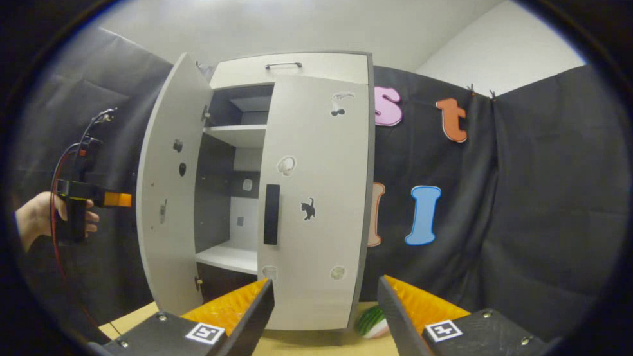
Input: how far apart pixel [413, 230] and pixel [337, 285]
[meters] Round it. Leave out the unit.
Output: 0.55
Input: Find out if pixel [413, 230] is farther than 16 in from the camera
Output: yes
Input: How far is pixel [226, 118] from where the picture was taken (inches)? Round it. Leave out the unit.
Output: 26
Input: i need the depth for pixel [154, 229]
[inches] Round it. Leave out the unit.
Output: 14
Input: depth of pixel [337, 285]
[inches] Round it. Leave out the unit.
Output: 18
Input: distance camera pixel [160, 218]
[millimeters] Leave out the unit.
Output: 369
